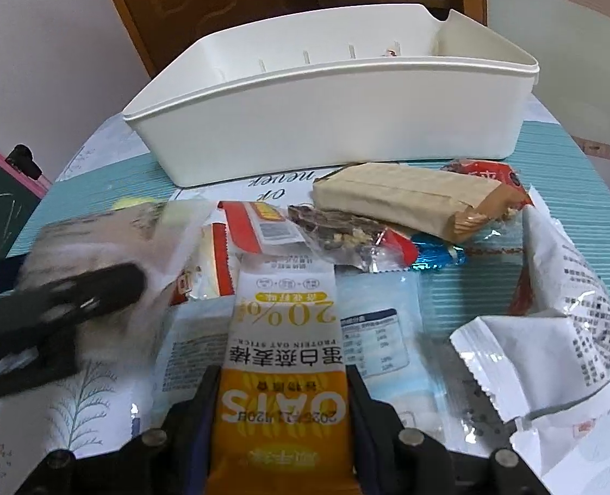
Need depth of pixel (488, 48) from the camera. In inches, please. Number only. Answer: 9.0
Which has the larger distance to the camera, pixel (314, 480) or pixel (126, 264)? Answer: pixel (126, 264)
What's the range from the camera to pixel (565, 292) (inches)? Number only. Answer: 3.6
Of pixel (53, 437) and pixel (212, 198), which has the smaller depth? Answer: pixel (53, 437)
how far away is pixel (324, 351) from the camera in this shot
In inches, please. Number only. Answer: 4.3
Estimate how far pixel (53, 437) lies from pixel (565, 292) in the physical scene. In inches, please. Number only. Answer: 11.3
